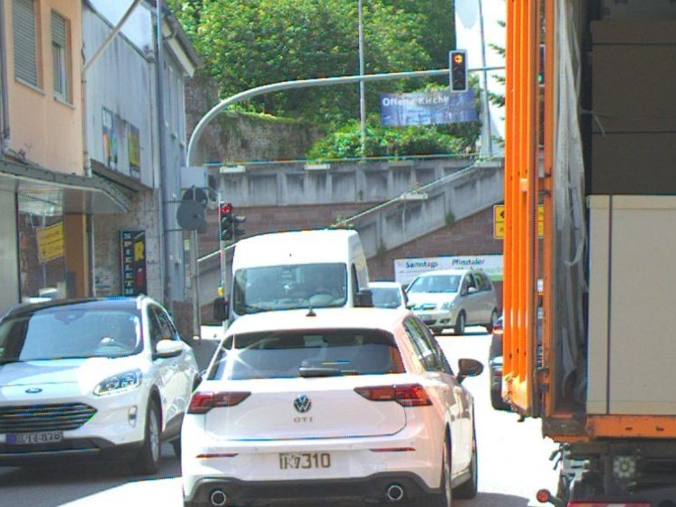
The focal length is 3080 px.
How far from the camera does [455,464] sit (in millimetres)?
19389

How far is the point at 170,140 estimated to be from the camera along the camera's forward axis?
2365 inches

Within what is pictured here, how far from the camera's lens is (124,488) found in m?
26.2

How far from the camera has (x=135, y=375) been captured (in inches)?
1093

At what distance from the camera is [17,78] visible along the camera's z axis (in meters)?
39.8

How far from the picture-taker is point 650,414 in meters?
12.8

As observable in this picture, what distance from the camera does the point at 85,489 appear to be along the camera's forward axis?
1038 inches

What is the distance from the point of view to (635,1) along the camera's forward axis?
18.6 m

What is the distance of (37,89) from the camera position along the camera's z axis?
40.8 m
